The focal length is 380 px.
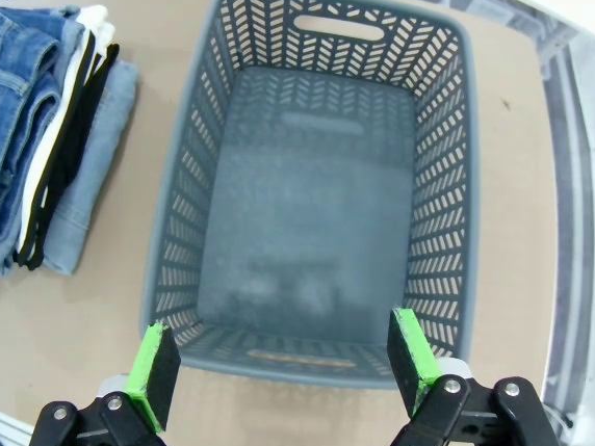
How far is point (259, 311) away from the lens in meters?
0.350

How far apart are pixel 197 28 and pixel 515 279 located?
1.552 feet

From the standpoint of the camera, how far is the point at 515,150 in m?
0.401

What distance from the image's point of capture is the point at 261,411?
338 millimetres

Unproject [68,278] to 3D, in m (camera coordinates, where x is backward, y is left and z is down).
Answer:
(-0.348, 0.244, 0.058)

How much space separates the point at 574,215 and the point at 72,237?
1.778m

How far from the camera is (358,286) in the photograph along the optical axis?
35.9 centimetres

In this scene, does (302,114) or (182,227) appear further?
(302,114)

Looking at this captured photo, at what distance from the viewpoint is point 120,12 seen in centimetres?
40.6

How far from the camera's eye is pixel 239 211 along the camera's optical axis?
0.365 m

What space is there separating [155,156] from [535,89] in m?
0.487

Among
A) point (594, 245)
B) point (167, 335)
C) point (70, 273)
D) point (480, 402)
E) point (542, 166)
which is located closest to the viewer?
point (480, 402)

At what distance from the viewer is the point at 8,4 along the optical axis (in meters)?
0.406

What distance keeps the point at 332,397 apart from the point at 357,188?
0.689ft

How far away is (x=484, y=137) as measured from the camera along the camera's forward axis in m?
0.401

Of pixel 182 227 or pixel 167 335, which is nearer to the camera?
pixel 167 335

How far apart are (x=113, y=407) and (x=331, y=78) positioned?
385 millimetres

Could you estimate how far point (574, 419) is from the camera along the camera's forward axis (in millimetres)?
1110

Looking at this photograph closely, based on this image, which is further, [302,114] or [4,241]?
[302,114]

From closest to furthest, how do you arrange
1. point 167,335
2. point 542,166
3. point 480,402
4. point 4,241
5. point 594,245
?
point 480,402, point 167,335, point 4,241, point 542,166, point 594,245

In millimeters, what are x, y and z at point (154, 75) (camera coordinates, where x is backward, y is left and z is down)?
(-391, 164, -170)

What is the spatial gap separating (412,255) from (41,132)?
358 mm

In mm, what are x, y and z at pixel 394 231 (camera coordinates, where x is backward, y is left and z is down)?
(-371, -97, 8)
